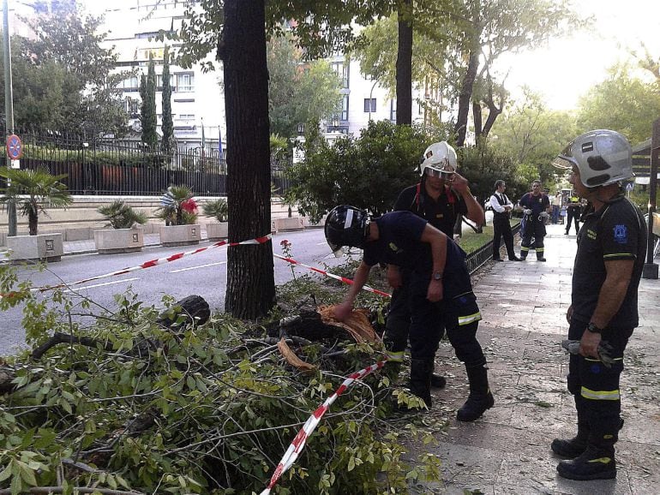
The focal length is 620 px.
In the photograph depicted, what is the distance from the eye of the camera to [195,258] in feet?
49.2

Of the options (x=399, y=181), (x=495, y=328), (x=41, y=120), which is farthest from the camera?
(x=41, y=120)

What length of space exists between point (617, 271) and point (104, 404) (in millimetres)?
2603

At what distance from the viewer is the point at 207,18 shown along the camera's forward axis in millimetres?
8234

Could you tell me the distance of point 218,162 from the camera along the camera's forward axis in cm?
2894

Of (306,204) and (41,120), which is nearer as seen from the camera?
(306,204)

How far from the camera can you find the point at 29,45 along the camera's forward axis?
127 feet

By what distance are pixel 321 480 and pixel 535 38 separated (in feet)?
74.5

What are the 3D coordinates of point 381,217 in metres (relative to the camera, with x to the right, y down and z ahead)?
(0.34, -0.19, 4.07)

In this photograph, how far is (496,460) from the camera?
3.55 m

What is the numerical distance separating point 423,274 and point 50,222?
17.8 metres

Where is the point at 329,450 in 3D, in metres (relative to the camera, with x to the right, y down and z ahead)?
(0.00, 1.00, 3.05)

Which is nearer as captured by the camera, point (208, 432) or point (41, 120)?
point (208, 432)

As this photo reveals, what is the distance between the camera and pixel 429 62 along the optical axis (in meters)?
24.7

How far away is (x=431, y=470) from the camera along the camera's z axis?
2.71 meters

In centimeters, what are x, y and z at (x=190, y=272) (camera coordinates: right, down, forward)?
(-276, 50, 1223)

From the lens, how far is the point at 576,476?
3301mm

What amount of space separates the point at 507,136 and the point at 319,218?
40863 millimetres

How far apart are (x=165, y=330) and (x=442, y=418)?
2.07 meters

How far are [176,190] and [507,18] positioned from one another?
1207 centimetres

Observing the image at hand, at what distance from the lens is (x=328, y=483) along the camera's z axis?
2572mm

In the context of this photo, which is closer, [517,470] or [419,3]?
[517,470]

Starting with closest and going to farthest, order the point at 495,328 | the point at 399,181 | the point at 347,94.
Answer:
the point at 495,328
the point at 399,181
the point at 347,94
